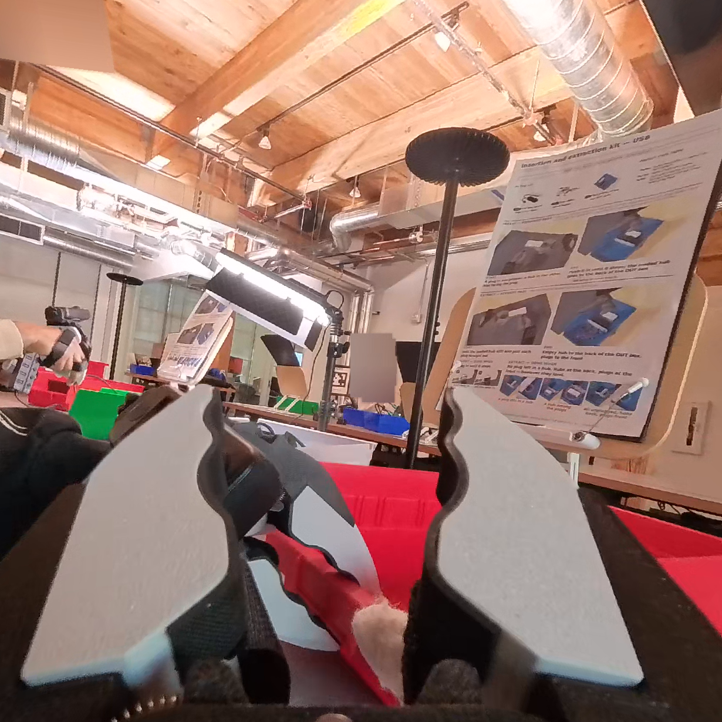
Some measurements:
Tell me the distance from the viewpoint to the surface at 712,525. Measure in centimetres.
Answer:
160.7
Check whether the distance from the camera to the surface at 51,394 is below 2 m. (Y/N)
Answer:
Y
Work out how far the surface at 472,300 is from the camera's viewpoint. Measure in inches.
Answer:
30.8
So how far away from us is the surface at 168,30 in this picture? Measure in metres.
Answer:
3.870
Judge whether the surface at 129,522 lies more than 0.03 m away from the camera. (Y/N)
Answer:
Y
